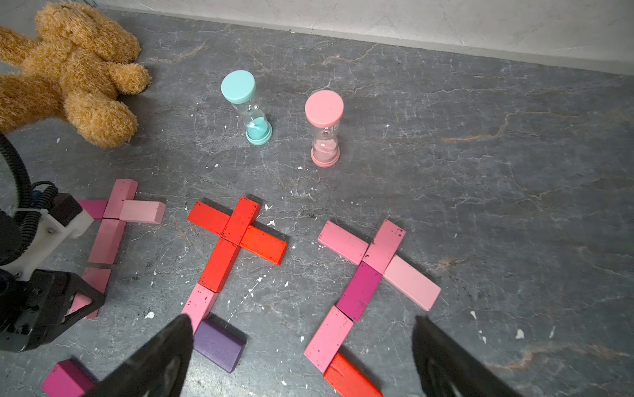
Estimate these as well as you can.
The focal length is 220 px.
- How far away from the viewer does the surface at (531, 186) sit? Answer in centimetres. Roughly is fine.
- Around 29 centimeters.
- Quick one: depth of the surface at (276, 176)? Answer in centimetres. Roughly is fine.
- Around 34 centimeters.
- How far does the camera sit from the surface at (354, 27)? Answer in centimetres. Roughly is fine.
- Around 43 centimeters.
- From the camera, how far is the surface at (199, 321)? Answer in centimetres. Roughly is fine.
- Around 27 centimeters.
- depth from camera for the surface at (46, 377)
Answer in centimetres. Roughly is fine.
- Around 28 centimeters.
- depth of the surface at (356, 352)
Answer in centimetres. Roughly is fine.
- Around 26 centimeters.
